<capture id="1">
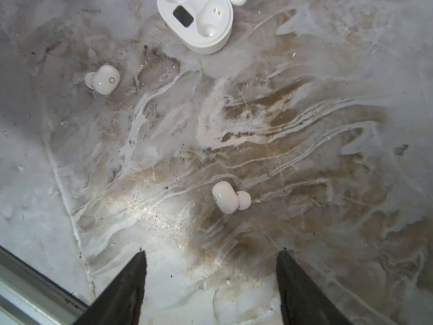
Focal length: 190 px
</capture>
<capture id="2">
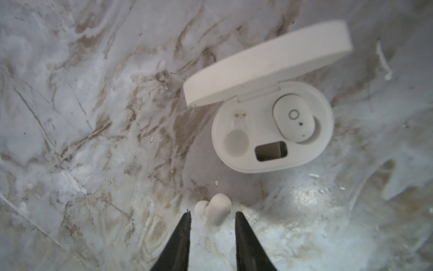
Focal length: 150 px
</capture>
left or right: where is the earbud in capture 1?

left

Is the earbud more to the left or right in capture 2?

right

